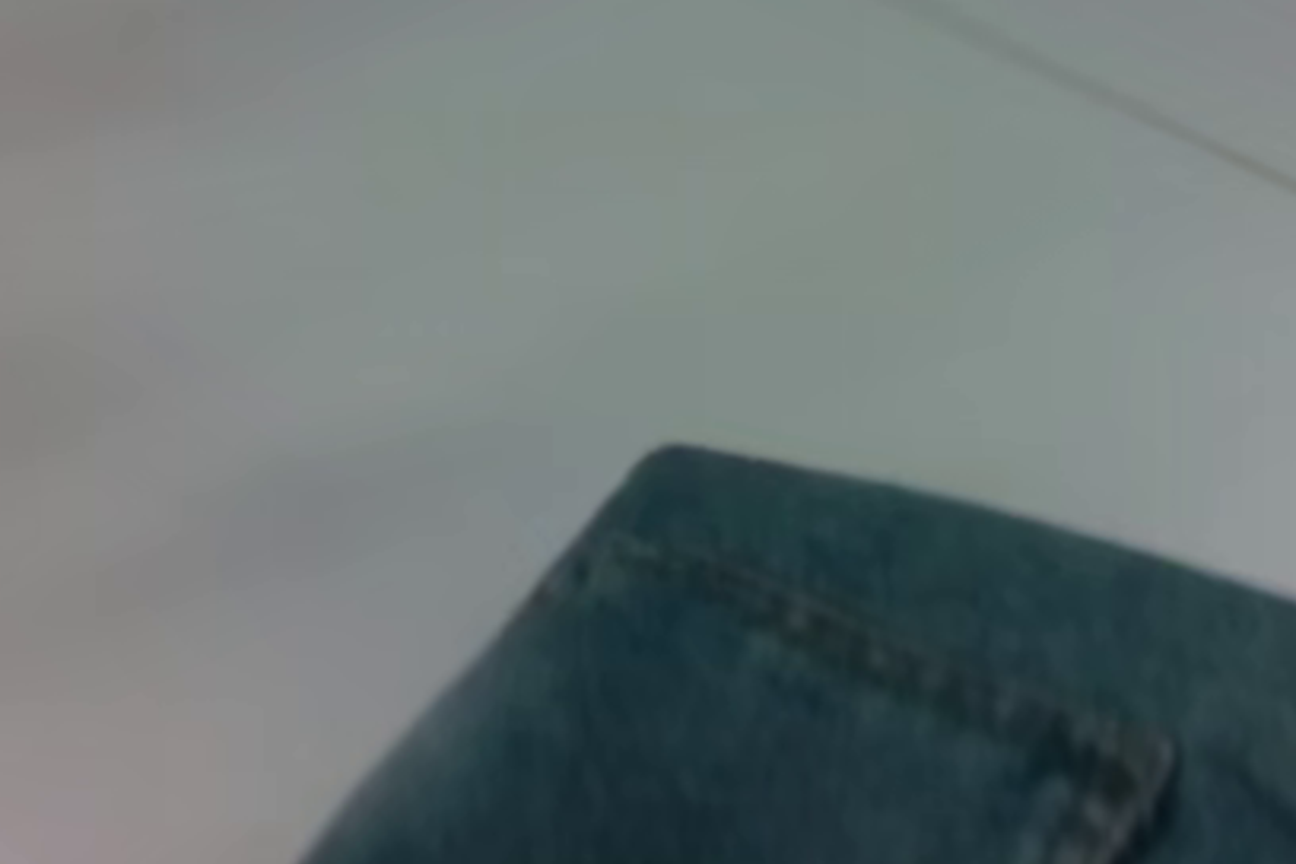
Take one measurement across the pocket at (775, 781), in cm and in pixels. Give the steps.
Actual size ≈ 12.2 cm
Edge pixels: (376, 781), (1164, 781)
Size in pixels = 1164 − 376 = 788 px
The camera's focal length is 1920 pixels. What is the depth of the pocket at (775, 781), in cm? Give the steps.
Depth = focal length × actual size / size in pixels = 1920 × 12.2 / 788 = 29.7 cm
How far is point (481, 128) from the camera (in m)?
0.513
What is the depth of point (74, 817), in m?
0.331
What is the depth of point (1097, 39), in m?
0.543
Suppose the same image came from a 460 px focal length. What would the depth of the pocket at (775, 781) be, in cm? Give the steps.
Depth = focal length × actual size / size in pixels = 460 × 12.2 / 788 = 7.1 cm
